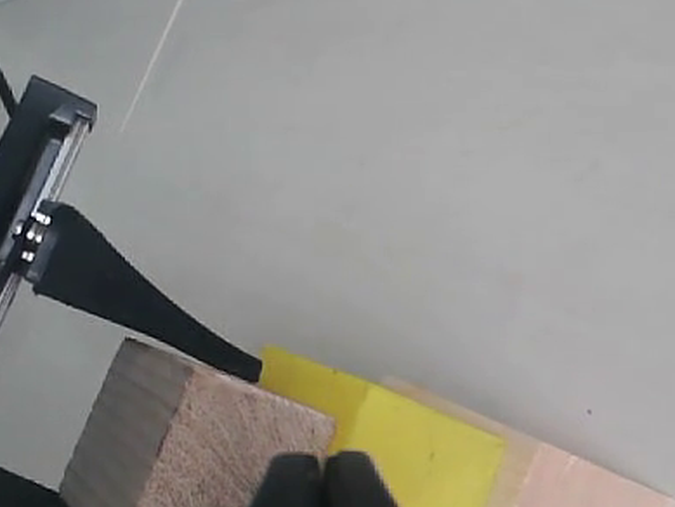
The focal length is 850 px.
camera-to-point at (72, 138) distance (cm): 25.1
depth at the point at (373, 59) (cm): 55.7
closest between the point at (144, 40) and the point at (104, 14): point at (144, 40)
the point at (250, 103) observed depth (cm): 67.2
Euclidean distance the point at (144, 40) to the point at (250, 103) (cm): 30.4
depth reading for the point at (261, 403) (cm): 22.2
depth at the point at (439, 427) (cm): 24.8
